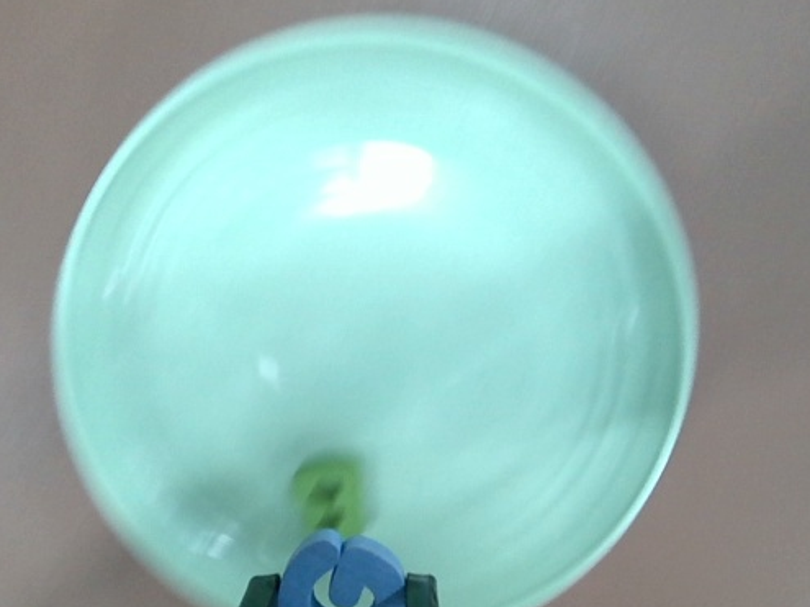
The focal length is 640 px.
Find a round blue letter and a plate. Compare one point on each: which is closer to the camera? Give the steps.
Round blue letter: at (341, 599), depth ≈ 14.9 cm
Plate: at (380, 311), depth ≈ 21.4 cm
Compare the depths: 14.9 < 21.4
Closer to the camera: round blue letter
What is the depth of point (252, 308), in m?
0.213
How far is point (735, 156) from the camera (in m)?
0.206
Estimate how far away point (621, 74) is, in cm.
20.0
